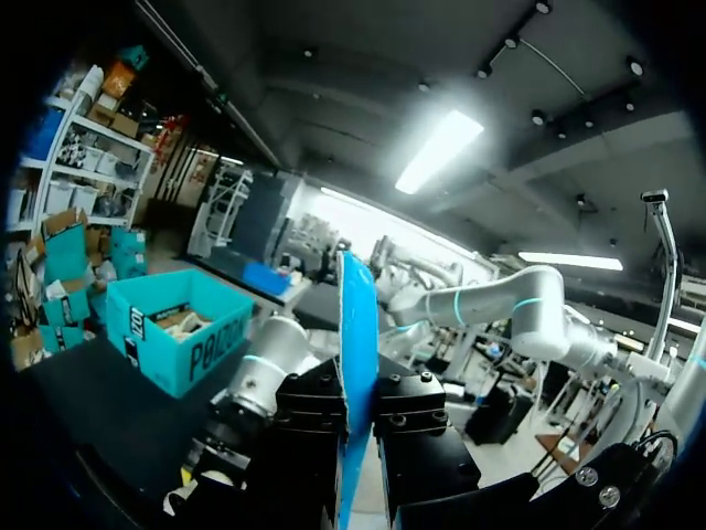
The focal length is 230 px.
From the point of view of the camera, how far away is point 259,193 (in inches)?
70.27

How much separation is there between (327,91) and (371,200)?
2.66 metres

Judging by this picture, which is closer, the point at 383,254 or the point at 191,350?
the point at 191,350

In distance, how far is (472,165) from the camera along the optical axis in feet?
9.21

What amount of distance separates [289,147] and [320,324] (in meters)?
4.34

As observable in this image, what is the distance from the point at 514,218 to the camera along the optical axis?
343.4 centimetres

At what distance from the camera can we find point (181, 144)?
270.7 centimetres

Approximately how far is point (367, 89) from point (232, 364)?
3.06m

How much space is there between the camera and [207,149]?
3444 mm

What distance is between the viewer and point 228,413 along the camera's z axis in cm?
26.5

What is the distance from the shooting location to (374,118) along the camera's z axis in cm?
283.4

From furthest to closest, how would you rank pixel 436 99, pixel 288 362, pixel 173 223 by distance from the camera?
pixel 173 223 → pixel 436 99 → pixel 288 362

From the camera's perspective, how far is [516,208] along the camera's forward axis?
312.2 cm

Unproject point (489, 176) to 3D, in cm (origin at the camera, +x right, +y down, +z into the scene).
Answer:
(173.0, -127.2, 258.0)

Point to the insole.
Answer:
[355,320]

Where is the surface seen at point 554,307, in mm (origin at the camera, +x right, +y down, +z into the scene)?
(375, 69, 329)

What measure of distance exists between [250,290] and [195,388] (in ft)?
3.77

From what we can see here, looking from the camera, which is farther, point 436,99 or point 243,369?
point 436,99
